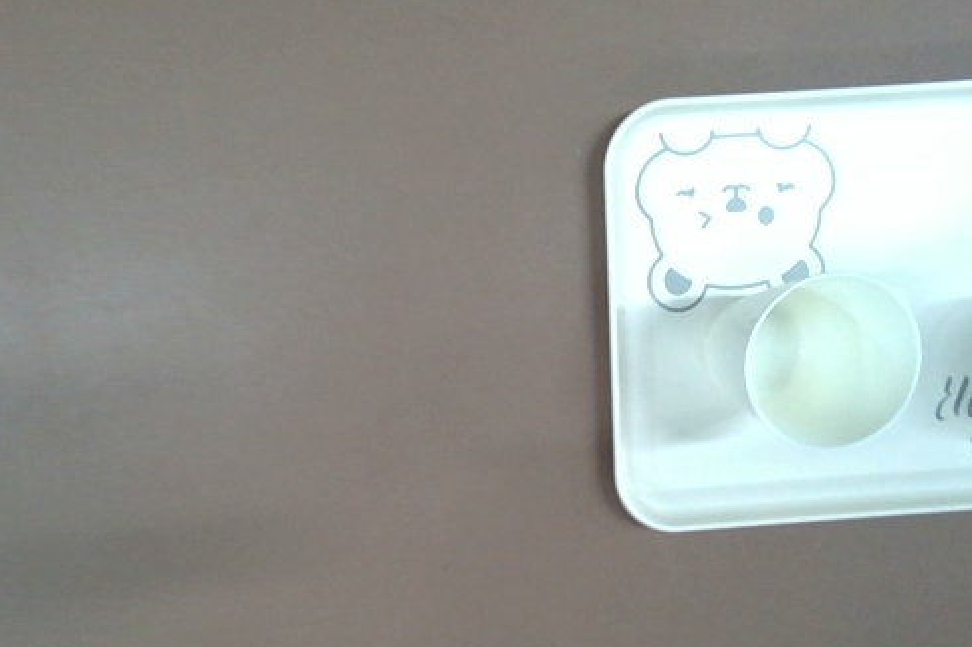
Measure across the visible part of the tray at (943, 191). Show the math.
True span ≈ 22.4 cm
Opposite edges: (841, 89), (868, 517)
Span in pixels = √((868 - 841)² + (517 - 89)²) = 429 px
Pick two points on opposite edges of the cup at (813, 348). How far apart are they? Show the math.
True span ≈ 8.7 cm
Opposite edges: (794, 284), (842, 444)
Span in pixels = √((842 - 794)² + (444 - 284)²) = 167 px
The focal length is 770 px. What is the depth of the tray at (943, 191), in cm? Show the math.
Distance from the camera = focal length × true span / span in pixels = 770 × 22.4 / 429 = 40.2 cm
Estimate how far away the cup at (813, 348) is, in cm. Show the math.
Distance from the camera = focal length × true span / span in pixels = 770 × 8.7 / 167 = 40.1 cm
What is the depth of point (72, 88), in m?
0.38
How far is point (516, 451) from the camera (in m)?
0.42
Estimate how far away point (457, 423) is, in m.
0.41
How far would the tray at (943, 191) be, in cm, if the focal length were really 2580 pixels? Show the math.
Distance from the camera = focal length × true span / span in pixels = 2580 × 22.4 / 429 = 134.7 cm
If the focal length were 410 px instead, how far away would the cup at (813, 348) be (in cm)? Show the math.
Distance from the camera = focal length × true span / span in pixels = 410 × 8.7 / 167 = 21.4 cm
